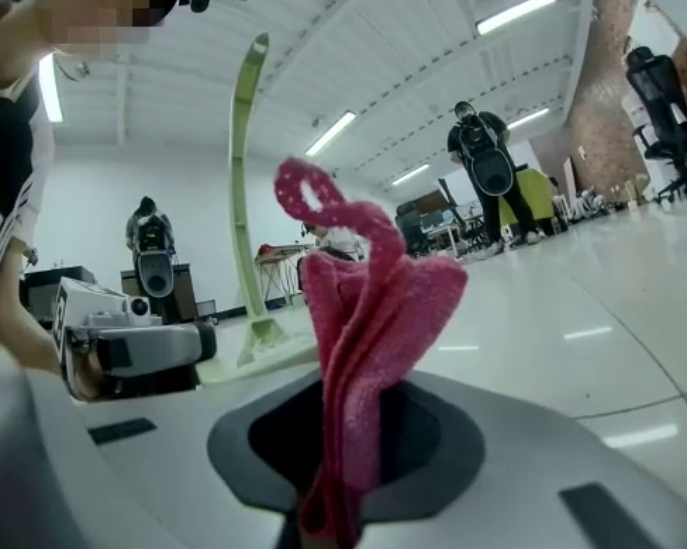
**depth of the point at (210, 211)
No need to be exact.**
2.9 metres.

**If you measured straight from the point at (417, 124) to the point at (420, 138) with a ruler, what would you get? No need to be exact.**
0.6 metres.

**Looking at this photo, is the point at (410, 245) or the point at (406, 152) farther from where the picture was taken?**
The point at (406, 152).

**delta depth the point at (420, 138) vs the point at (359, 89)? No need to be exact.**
1.7 metres.

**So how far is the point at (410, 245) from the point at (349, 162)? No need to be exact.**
3.0 metres.

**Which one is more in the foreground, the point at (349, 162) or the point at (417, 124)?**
The point at (417, 124).

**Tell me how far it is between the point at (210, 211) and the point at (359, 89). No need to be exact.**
3.1 metres.

